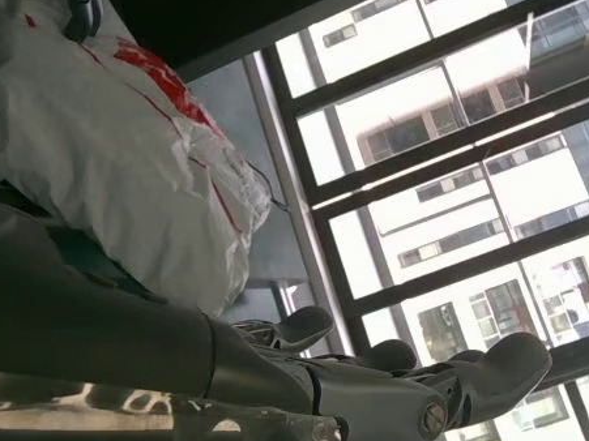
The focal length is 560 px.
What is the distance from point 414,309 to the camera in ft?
8.698

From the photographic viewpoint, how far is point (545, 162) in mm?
2445

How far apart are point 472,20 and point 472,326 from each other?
4.910ft

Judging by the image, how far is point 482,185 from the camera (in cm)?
255.9

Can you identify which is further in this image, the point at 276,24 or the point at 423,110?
the point at 423,110

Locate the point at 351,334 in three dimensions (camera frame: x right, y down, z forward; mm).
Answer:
(292, 564, 2782)

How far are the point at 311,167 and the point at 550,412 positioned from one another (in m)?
1.643

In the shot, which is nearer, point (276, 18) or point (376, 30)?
point (276, 18)

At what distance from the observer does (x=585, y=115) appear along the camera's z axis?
236.9 centimetres

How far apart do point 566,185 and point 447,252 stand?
0.630 metres

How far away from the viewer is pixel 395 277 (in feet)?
8.876

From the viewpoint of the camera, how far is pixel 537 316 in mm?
2401

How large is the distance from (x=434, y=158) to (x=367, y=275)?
2.157 feet

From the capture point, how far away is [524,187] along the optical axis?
2.478 metres

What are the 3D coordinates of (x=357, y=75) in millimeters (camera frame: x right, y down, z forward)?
(326, -744, 2850)

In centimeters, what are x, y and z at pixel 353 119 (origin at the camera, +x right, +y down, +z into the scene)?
(30.8, -51.9, 287.0)

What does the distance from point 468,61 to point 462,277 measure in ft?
3.451

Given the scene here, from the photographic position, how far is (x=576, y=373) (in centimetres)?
227.3

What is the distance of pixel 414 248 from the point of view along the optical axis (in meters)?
2.674

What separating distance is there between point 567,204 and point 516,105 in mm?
529
